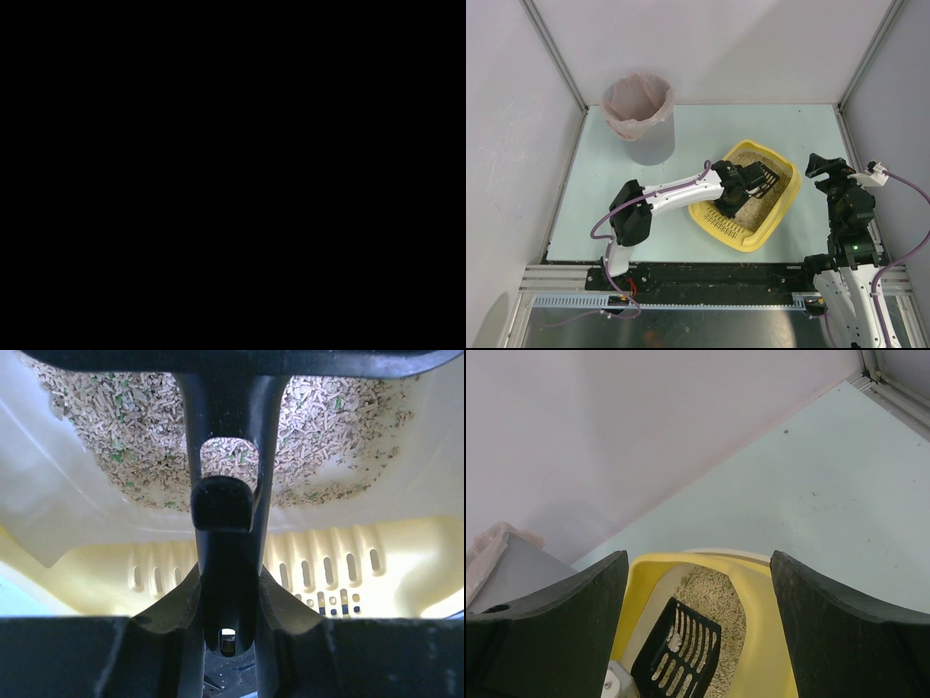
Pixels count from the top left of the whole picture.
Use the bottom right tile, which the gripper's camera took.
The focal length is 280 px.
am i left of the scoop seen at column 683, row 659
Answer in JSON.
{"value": false}

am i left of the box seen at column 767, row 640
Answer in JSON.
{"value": true}

